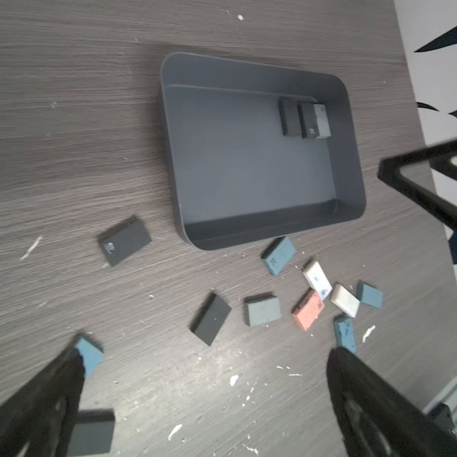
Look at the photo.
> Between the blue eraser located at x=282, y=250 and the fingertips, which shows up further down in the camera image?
The fingertips.
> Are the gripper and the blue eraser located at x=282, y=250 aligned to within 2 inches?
No.
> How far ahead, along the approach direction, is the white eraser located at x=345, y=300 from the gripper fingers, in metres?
0.213 metres.
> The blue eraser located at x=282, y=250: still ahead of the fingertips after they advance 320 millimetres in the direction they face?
No.
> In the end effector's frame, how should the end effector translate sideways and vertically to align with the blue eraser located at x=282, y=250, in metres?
Right by 0.103 metres and down by 0.089 metres.
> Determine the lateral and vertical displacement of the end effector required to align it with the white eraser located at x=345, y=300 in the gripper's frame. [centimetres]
Right by 20.6 centimetres and down by 17.2 centimetres.
